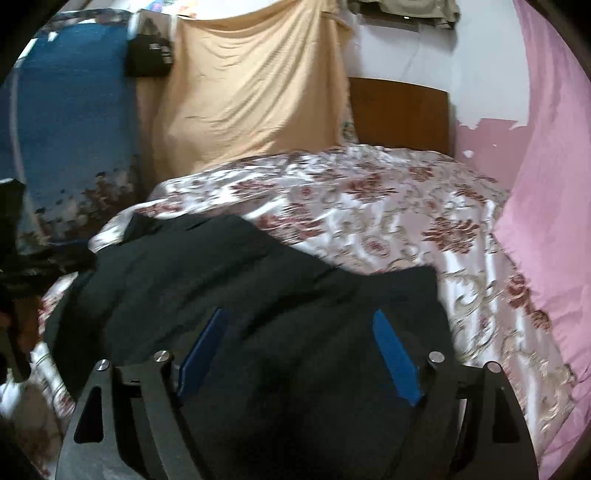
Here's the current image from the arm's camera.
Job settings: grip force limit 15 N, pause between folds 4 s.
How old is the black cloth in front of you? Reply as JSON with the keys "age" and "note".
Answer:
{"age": null, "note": "The cloth's age can't be told from the photo."}
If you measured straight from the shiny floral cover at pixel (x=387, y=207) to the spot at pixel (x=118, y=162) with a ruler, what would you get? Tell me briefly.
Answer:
Roughly 123.6 centimeters in a straight line.
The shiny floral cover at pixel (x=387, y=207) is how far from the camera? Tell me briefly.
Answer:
Around 54.9 centimeters.
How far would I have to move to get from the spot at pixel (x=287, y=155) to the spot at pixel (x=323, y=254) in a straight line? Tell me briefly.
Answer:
Roughly 80.1 centimeters.
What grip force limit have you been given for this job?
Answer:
15 N
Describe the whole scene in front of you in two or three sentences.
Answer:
A black cloth is held up in front of a bed with a shiny, flowery cover and a brown headboard. Beige and blue fabrics hang on the left, and pink fabric hangs on the right. Two dark gripper jaws with blue parts reach in from the bottom of the view.
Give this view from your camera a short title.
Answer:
Black cloth by a flowery bed
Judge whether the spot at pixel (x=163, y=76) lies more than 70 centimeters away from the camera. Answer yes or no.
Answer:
yes
